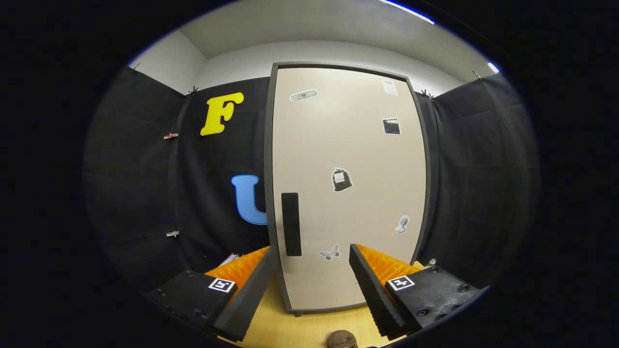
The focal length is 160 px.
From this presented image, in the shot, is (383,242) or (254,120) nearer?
(383,242)

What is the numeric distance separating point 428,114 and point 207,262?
1.854 m

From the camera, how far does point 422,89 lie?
0.797m

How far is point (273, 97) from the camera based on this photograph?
29.0 cm

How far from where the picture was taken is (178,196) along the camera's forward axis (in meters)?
0.667

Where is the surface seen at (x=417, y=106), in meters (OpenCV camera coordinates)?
(0.265, -0.217, 0.295)

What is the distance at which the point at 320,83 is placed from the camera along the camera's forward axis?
0.953ft

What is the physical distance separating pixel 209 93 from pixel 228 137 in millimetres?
442

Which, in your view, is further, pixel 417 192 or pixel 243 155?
pixel 243 155

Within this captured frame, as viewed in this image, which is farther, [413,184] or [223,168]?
[223,168]

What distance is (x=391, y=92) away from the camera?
0.965ft

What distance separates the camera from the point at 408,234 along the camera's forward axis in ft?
1.016

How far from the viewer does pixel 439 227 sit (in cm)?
78.0

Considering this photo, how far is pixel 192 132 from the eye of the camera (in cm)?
71.1

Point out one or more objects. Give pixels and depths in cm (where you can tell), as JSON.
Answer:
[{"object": "wooden counter", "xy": [309, 328]}, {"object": "butterfly sticker", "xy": [328, 254], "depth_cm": 30.6}]

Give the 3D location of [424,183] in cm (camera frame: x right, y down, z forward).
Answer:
(25.9, 0.9, 30.3)

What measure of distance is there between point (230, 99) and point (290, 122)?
75.4 cm

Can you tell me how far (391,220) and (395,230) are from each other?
0.109ft
